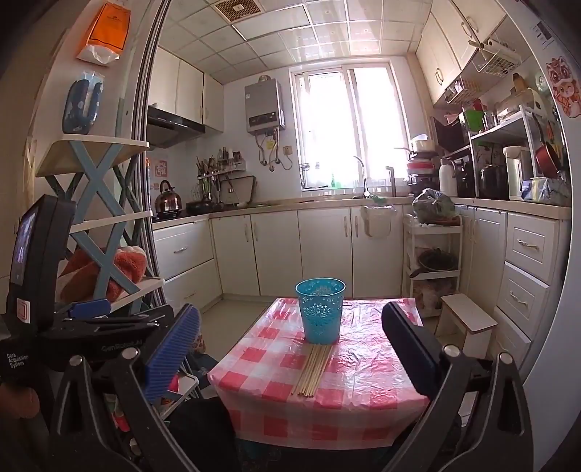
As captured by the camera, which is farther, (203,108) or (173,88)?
(203,108)

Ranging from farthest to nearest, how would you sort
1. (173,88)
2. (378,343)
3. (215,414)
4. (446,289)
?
(173,88), (446,289), (378,343), (215,414)

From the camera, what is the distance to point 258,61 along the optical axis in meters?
1.71

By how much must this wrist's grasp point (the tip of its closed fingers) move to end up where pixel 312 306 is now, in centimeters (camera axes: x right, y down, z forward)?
(5.3, 12.4, 42.3)

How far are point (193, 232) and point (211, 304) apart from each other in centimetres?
62.6

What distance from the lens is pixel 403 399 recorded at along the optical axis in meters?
0.32

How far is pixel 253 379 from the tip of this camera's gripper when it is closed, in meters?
0.42

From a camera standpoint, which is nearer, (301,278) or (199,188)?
(301,278)

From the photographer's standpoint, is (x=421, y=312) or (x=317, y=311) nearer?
(x=317, y=311)

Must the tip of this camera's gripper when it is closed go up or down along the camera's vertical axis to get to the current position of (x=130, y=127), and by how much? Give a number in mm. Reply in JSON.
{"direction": "up", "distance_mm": 421}

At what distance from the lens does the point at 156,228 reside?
1208 mm

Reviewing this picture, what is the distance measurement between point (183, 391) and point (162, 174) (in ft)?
6.50

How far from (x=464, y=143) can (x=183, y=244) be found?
221.7 centimetres

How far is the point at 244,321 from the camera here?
153.7 cm

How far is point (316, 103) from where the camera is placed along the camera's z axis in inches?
77.12

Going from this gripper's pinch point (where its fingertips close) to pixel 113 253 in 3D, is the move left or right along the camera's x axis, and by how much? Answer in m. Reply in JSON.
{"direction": "left", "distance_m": 0.350}

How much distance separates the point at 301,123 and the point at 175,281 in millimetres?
1830

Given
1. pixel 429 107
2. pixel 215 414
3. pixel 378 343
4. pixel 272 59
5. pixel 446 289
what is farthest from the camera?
pixel 272 59

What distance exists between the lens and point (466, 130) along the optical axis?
1.08 meters

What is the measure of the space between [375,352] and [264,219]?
1313 mm

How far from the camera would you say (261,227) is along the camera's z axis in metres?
1.67

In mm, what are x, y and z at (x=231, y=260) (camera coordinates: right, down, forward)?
(-486, 142, 1800)

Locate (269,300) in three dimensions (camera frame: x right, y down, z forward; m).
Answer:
(-0.170, 0.466, 1.789)

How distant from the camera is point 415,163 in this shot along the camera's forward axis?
149.4 cm

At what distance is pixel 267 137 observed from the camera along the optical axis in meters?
2.05

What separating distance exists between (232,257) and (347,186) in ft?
4.05

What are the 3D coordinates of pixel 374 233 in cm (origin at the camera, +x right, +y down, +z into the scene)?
(53.7, -6.4, 136.3)
